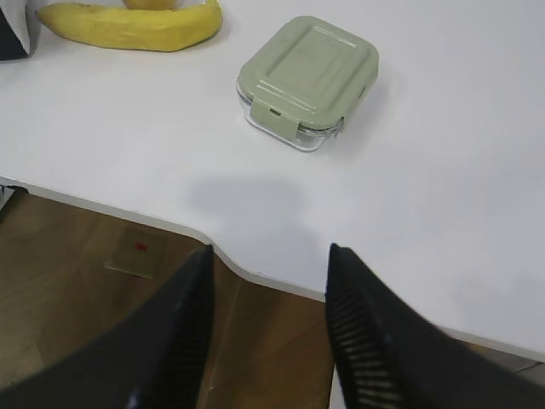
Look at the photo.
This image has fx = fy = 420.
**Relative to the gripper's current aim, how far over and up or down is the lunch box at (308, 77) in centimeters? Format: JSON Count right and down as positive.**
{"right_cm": 4.1, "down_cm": -0.7}

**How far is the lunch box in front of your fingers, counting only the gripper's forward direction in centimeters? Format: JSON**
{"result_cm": 29.1}

